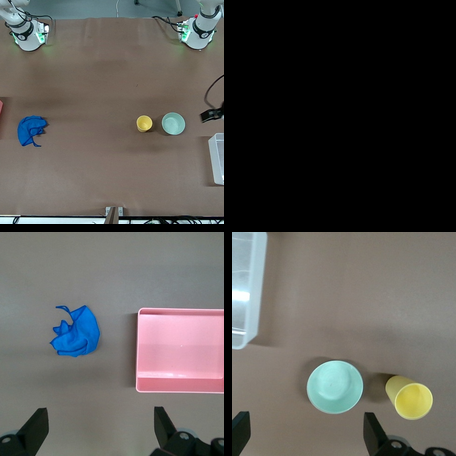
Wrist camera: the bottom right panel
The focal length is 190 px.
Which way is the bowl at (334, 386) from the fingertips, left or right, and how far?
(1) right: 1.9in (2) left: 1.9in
1
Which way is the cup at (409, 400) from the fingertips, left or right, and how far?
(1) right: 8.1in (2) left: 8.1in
1
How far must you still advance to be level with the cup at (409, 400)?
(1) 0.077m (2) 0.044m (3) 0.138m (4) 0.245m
4
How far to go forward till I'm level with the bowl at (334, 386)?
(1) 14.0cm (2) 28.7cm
2
